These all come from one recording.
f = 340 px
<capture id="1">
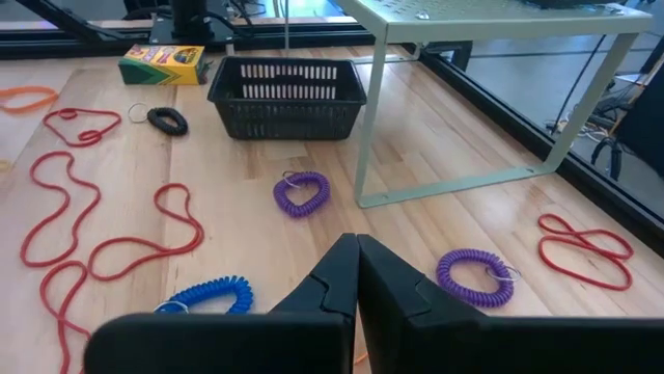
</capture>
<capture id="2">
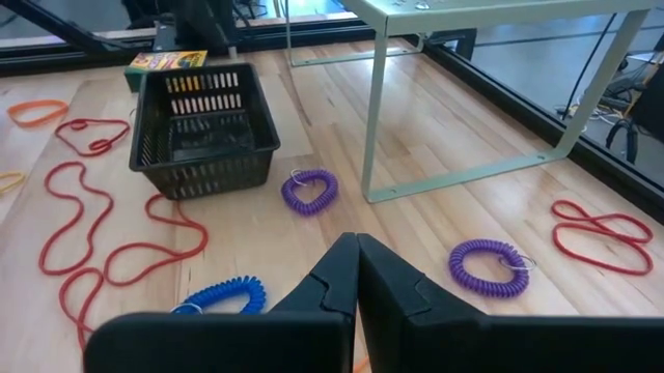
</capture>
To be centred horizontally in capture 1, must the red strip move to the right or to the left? left
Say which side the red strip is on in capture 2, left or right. right
